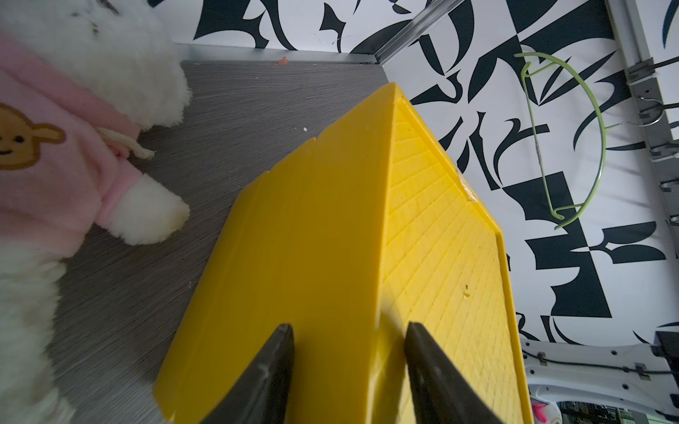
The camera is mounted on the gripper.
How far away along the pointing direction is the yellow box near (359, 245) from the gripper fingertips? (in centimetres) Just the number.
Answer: 2.0
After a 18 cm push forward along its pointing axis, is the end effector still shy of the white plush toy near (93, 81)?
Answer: Nope.
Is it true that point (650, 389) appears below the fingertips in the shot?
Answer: Yep.
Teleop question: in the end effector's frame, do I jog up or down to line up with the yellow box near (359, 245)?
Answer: up
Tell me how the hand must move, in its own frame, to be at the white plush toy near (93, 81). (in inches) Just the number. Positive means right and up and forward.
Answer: (-6.2, 3.3, 4.0)
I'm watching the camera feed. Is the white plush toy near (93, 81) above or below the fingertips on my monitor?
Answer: Above.
